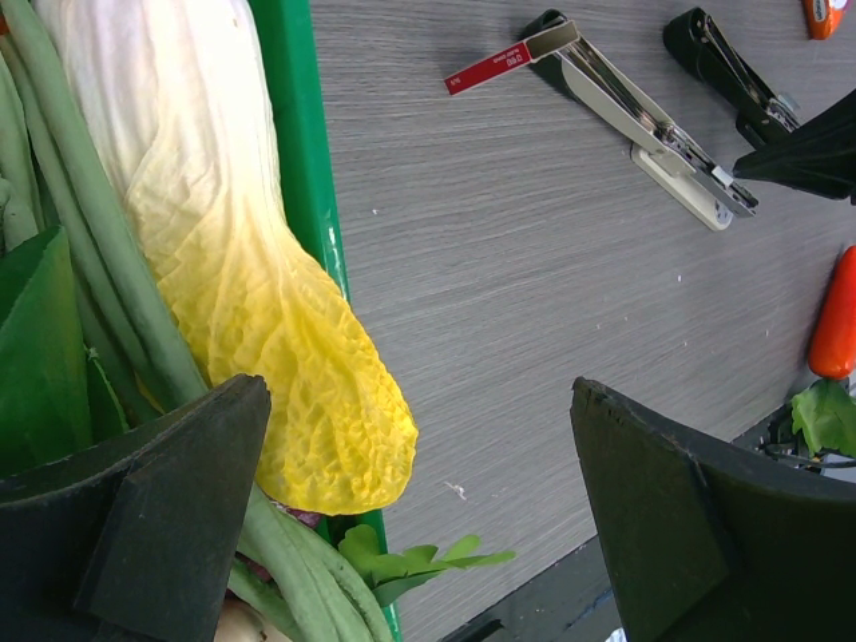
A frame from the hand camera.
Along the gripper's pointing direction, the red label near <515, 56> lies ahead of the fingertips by 7.5 inches.
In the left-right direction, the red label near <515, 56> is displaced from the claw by 1.9 inches to the right.
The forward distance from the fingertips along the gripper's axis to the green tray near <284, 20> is 5.3 inches.
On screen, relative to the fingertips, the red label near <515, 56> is higher.
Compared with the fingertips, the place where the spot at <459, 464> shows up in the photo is lower.
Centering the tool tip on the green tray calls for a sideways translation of 2.0 inches to the left.
